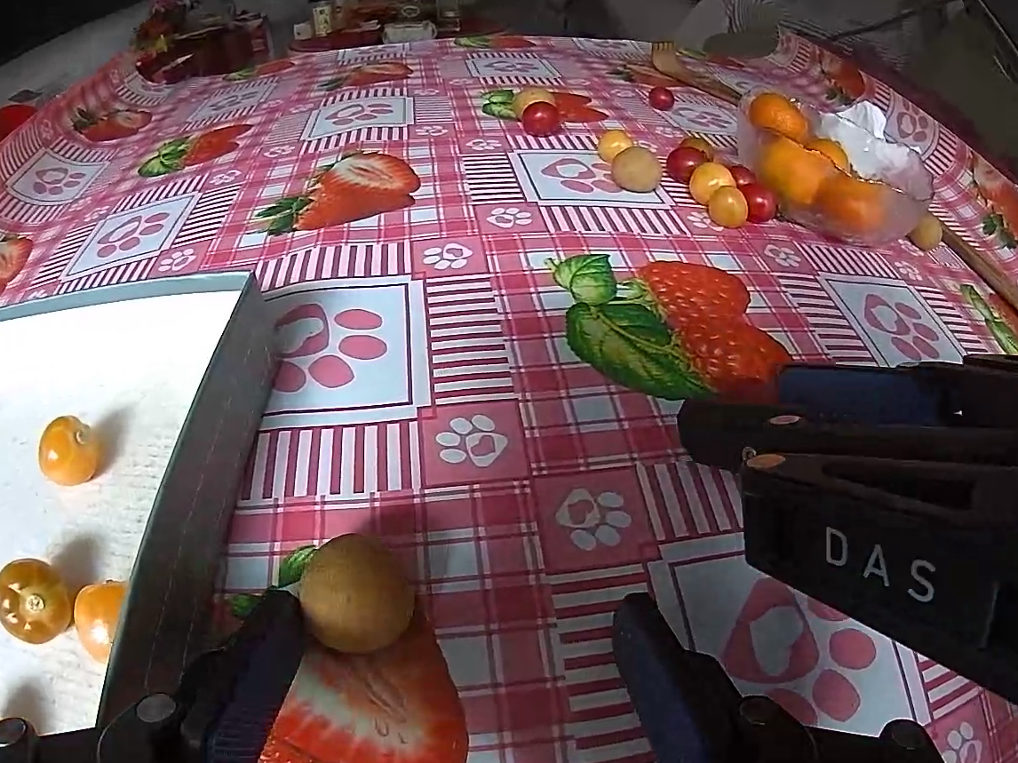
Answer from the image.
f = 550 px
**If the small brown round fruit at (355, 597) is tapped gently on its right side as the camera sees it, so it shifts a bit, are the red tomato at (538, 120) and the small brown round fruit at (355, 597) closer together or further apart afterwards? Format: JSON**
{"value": "further apart"}

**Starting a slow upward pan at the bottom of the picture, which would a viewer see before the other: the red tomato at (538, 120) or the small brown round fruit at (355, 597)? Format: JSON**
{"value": "the small brown round fruit"}

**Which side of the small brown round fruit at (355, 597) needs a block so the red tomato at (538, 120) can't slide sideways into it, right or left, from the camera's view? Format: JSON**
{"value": "right"}

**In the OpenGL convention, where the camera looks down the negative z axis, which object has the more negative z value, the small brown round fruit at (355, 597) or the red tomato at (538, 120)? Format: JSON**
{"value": "the red tomato"}

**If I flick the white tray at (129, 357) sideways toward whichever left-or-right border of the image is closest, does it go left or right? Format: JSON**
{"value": "left"}

